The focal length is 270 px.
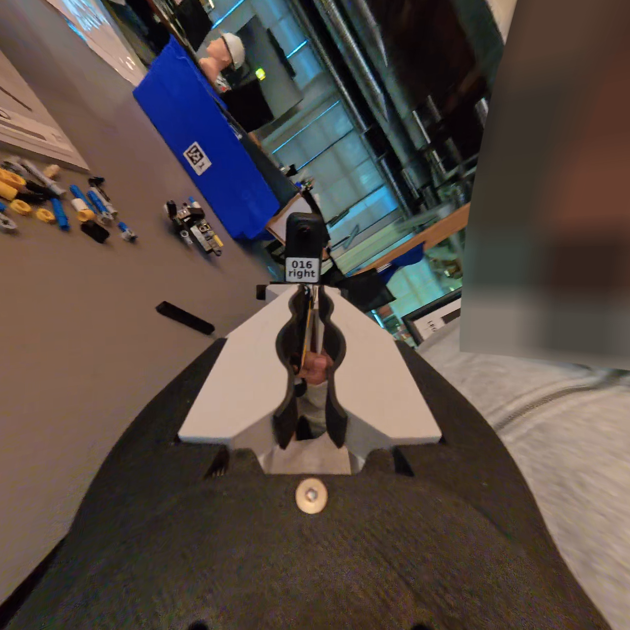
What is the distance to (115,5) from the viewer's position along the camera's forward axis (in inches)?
121.20

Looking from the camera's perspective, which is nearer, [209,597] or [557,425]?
[209,597]

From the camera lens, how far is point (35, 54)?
0.252 m

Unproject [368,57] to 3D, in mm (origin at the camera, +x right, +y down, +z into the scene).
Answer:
(840, -4019, 4143)

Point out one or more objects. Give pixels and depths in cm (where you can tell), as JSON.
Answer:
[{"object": "loose black beam", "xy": [185, 317], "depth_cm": 22.6}, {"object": "small black-and-yellow lego assembly", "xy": [308, 323]}, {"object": "grey table", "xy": [84, 306], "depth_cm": 15.8}, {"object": "blue bin", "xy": [204, 144], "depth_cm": 42.6}, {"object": "small built module", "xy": [195, 226], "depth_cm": 31.7}]

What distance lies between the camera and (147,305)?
0.203m

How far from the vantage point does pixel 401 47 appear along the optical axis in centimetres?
372.4

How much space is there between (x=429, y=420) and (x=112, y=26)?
2.819ft

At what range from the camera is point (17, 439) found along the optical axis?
0.104 m

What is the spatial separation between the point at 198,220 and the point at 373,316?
4.463 metres

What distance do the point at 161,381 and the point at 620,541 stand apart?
252 millimetres

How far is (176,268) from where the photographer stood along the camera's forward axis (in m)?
0.264

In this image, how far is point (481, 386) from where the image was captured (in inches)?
9.11

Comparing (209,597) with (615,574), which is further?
(615,574)

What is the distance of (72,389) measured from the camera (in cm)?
12.9

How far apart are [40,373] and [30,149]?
6.36 inches

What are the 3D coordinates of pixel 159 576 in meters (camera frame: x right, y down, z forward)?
(-0.024, 0.040, 0.041)
